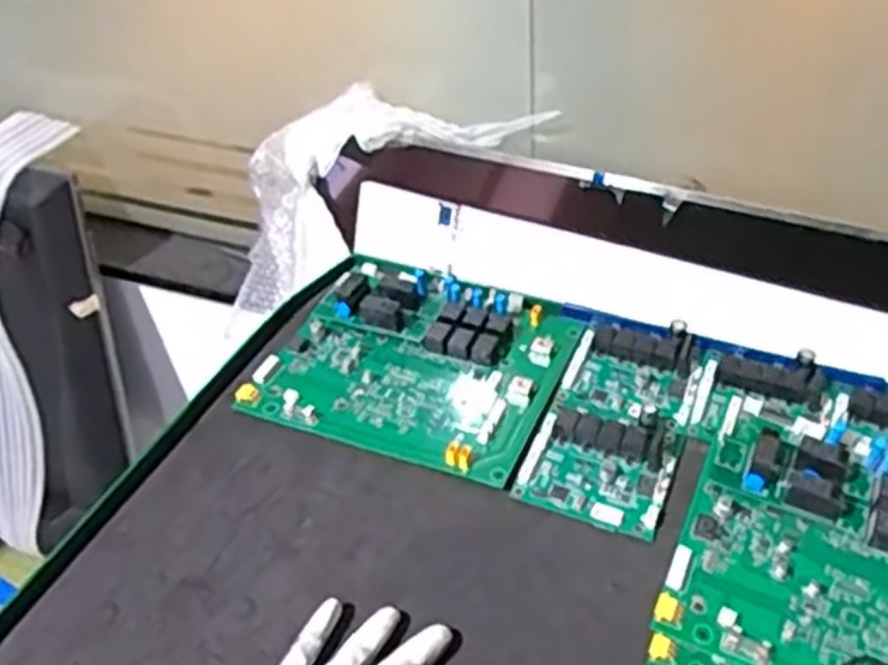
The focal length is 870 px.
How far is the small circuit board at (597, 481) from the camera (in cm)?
56.9
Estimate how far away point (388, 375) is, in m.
0.625
